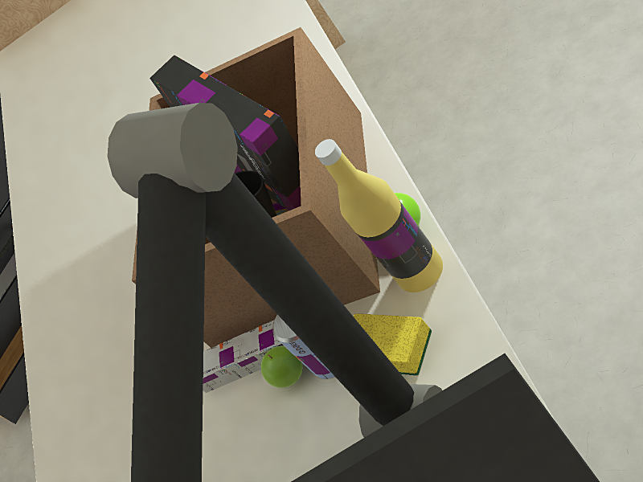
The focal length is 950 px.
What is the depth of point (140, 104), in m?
2.084
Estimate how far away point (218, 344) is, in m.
1.538
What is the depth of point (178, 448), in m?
0.791
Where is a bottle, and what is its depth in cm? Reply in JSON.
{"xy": [382, 222], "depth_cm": 129.4}
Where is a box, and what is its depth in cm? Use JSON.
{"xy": [248, 122], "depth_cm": 137.9}
